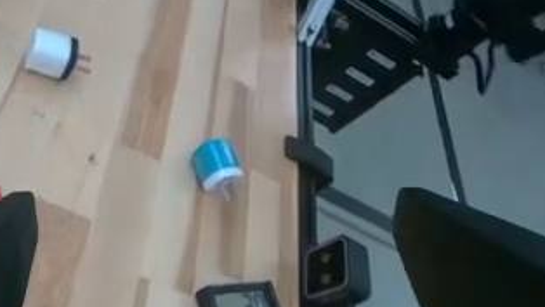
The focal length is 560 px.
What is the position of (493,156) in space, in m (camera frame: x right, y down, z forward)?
(1.045, 0.009, 2.942)

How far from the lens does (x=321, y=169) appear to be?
57.6 cm

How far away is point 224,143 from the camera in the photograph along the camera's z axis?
47.5cm

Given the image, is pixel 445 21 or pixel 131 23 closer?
pixel 131 23

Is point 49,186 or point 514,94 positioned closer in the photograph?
point 49,186

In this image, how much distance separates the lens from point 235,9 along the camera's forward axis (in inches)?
25.44

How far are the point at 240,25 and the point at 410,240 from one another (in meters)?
0.552

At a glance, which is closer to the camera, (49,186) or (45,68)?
(49,186)

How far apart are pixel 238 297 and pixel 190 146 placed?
136mm

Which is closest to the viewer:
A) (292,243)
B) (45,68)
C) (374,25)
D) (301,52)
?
(45,68)

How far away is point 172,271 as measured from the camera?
41.4 centimetres

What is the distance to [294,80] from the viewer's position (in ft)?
2.115

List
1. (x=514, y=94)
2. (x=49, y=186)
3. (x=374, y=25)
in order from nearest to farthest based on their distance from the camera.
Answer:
1. (x=49, y=186)
2. (x=374, y=25)
3. (x=514, y=94)

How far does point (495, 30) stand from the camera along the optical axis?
2.671 feet

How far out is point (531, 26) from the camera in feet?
2.476

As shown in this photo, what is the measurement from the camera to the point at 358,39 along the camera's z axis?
0.829m

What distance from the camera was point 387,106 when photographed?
2.598m

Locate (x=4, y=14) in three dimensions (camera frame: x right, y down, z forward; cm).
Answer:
(-21.9, -11.4, 42.7)

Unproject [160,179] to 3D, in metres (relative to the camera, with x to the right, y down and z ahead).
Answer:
(-0.091, 0.021, 0.449)

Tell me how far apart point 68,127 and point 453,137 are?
8.467 ft

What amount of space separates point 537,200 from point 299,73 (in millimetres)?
2618

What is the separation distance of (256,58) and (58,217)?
316mm

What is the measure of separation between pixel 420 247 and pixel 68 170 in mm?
339
